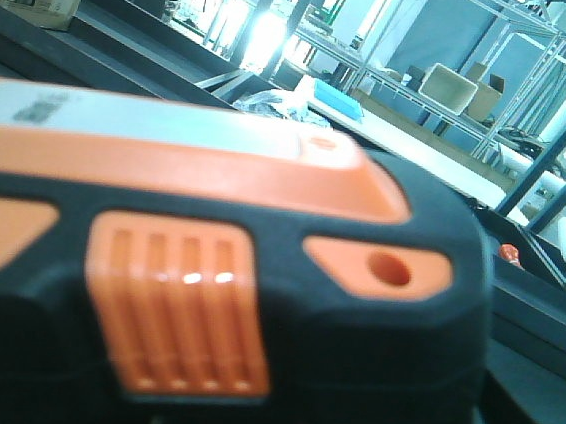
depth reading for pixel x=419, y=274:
6.2 centimeters.
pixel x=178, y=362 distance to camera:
6.1 centimeters.
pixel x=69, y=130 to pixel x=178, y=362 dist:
3.7 centimeters.
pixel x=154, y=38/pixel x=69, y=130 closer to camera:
Pixel x=69, y=130.
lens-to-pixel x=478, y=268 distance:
6.4 centimeters.
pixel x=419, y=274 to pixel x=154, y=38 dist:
172.9 centimeters.
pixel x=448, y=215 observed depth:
7.2 centimeters.
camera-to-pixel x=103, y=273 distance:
5.5 centimeters.
